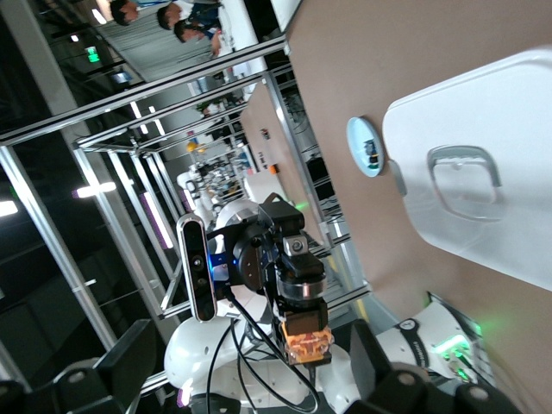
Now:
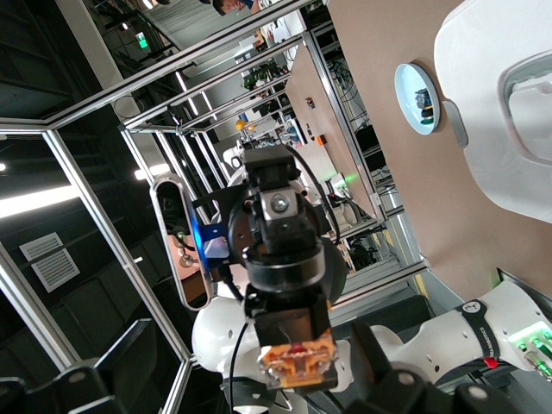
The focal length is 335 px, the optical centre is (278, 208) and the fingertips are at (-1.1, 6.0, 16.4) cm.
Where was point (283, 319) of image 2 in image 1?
[302, 317]
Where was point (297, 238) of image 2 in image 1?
[314, 268]
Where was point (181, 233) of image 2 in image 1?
[198, 260]
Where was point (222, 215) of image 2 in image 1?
[226, 246]
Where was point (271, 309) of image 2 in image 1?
[295, 311]
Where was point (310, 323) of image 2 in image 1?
[318, 320]
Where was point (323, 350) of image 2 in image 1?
[325, 338]
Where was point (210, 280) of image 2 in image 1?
[215, 299]
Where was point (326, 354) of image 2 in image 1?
[326, 340]
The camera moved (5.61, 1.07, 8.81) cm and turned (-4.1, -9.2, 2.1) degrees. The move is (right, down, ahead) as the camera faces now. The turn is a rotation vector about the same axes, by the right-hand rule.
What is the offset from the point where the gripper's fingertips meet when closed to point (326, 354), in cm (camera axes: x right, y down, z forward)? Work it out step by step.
Match in image 1: (326, 340)
Lens distortion: small
Without the rotation = (326, 340) rotated by (4.1, 9.2, -2.1) degrees = (385, 315)
Shift in x = 385 − 326 = 59 px
Pixels from centre = 385 − 278 = 107 px
Depth = (focal length × move right − pixels from centre × move ahead) ÷ shift = (335 × 5.61 − 107 × 8.81) ÷ 59 = (1879.35 − 942.67) ÷ 59 = 936.68 ÷ 59 = 15.9 cm
Right of the camera = (x − centre x) × depth ÷ focal length = (326 − 278) × 15.9 ÷ 335 = 2.3 cm
Down from the camera = (y − centre y) × depth ÷ focal length = (354 − 208) × 15.9 ÷ 335 = 6.9 cm
Offset = (right, down, depth) − fingertips = (2.3, 6.9, 15.9) − (-1.1, 6.0, 16.4) = (3.4, 0.9, -0.5) cm
Would the fingertips close on that exact spot? maybe
